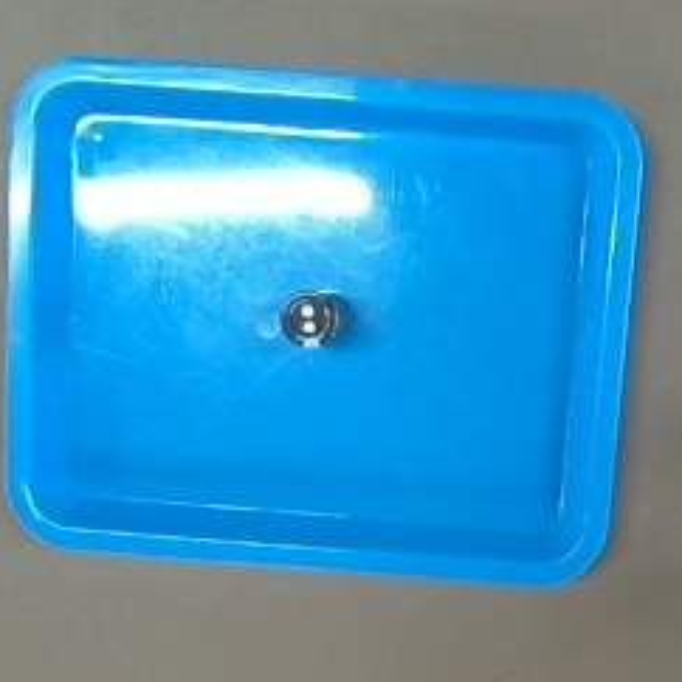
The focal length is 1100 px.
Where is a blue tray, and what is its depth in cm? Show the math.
Pixel: (443, 221)
Edges: (8, 296), (624, 343)
Size in pixels = sqrt((624 - 8)^2 + (343 - 296)^2) = 618 px
Real size: about 33.1 cm
Distance = focal length * real size / size in pixels = 1100 * 33.1 / 618 = 58.9 cm
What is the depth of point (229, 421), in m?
0.618
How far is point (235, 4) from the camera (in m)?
0.582
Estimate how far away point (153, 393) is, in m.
0.616
